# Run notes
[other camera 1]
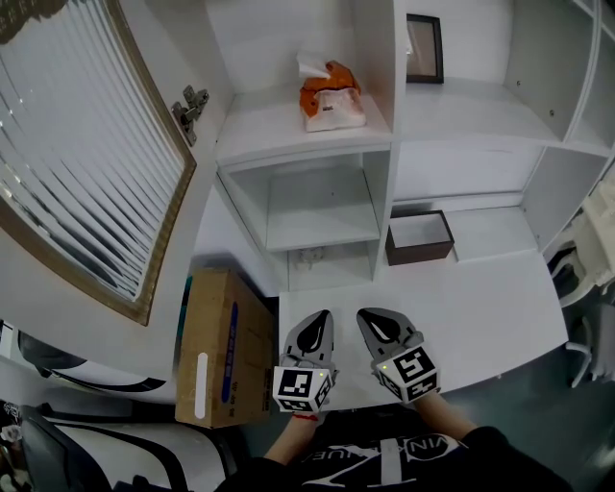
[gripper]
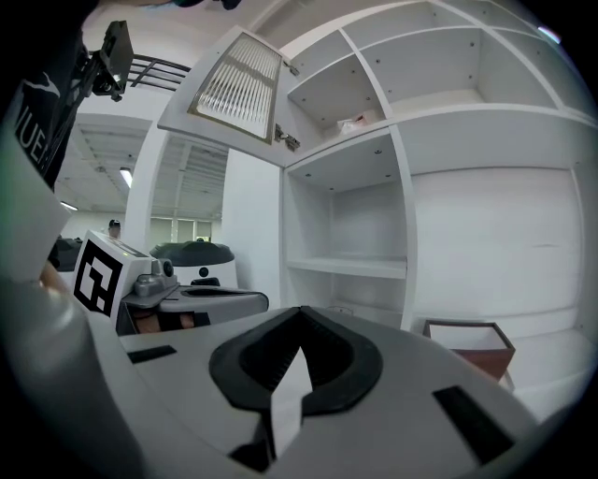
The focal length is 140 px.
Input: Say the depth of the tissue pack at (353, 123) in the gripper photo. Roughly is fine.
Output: 251 millimeters
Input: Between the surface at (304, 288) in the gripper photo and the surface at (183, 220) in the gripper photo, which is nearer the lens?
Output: the surface at (304, 288) in the gripper photo
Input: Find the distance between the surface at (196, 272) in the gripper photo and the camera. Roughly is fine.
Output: 642 millimeters
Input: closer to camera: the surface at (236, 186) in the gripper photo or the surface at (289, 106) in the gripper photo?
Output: the surface at (289, 106) in the gripper photo
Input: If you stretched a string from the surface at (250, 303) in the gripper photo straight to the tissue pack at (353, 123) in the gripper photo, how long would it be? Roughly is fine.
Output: 382 millimeters
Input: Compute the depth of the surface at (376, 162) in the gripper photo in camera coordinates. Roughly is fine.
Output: 281 millimeters
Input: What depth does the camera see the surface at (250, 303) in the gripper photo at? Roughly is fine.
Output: 131 millimeters
